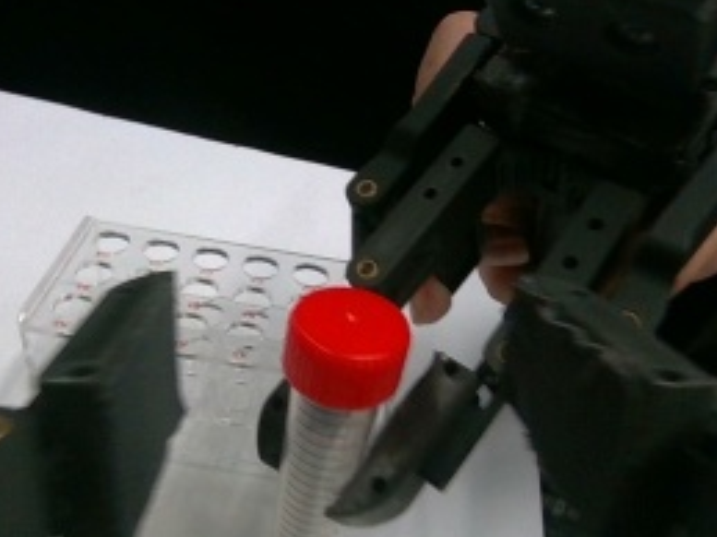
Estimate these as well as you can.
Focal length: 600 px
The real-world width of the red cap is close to 20 mm.
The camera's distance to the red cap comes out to 95 mm.
